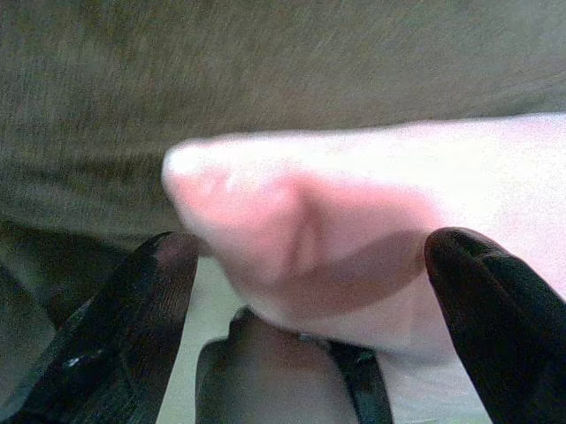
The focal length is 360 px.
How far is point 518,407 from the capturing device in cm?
6.6

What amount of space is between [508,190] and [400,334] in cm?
6.2

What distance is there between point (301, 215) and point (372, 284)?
3.5 cm

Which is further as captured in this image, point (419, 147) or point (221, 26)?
point (419, 147)

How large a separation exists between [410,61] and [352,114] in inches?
0.91

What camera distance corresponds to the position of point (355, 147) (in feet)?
0.367

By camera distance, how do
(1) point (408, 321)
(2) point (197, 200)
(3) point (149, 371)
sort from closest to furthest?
1. (3) point (149, 371)
2. (2) point (197, 200)
3. (1) point (408, 321)

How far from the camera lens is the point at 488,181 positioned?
0.111m

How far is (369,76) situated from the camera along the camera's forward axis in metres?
0.109

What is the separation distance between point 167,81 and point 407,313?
10.4 centimetres

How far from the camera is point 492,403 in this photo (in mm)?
72

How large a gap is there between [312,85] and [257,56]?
0.72 inches

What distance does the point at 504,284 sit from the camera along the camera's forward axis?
7.0cm

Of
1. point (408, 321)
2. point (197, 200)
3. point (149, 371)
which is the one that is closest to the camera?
point (149, 371)

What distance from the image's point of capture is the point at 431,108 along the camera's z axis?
0.121m

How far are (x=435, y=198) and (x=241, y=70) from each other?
0.219 ft

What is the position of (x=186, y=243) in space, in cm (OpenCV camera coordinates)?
(-2.5, 0.8, 9.1)

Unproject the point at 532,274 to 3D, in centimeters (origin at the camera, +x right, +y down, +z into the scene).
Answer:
(4.9, 1.2, 7.1)

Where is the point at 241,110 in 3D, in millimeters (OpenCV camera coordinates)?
(-13, -30, 107)

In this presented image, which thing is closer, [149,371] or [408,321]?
[149,371]

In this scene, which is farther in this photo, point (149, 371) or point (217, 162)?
point (217, 162)

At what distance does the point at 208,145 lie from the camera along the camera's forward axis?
10.4 cm

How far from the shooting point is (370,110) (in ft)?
0.381
